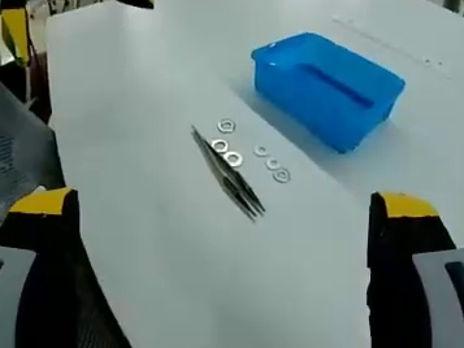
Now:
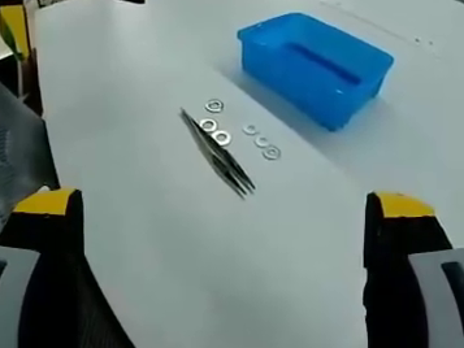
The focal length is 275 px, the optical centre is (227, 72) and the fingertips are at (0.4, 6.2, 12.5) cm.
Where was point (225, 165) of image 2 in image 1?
[236, 187]
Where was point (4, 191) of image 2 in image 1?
[8, 198]
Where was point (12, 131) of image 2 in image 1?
[19, 139]
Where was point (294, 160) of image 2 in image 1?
[304, 183]
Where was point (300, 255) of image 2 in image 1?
[307, 277]
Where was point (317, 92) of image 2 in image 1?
[329, 115]
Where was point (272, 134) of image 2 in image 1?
[282, 156]
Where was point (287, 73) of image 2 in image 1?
[300, 94]
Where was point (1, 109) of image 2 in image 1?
[9, 117]
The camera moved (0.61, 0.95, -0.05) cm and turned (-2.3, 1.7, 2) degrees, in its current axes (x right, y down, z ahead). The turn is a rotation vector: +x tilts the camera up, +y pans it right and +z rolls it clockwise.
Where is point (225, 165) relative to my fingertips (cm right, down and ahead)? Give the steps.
In image 1: (236, 187)
Lens distortion: small
With the camera's turn undone = (236, 187) rotated by (2.3, -1.7, -2) degrees = (232, 174)
Parallax in y = 174 − 165 = 9 px, too small to triangulate
Estimated depth ≈ 23.9 cm
Right of the camera ≈ -0.2 cm
Down from the camera ≈ 8.4 cm
Offset = (right, down, depth) − fingertips = (-0.2, 8.4, 23.9) − (0.4, 6.2, 12.5) = (-0.6, 2.2, 11.4) cm
If I closed now, would that point be between the fingertips? no
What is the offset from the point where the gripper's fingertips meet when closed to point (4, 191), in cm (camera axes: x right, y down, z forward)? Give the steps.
In image 1: (8, 198)
Lens distortion: too large to triangulate
Estimated depth ≈ 16.8 cm
Right of the camera ≈ -20.0 cm
Down from the camera ≈ 10.7 cm
Offset = (right, down, depth) − fingertips = (-20.0, 10.7, 16.8) − (0.4, 6.2, 12.5) = (-20.4, 4.5, 4.3) cm
If I closed now, would that point be between the fingertips? no
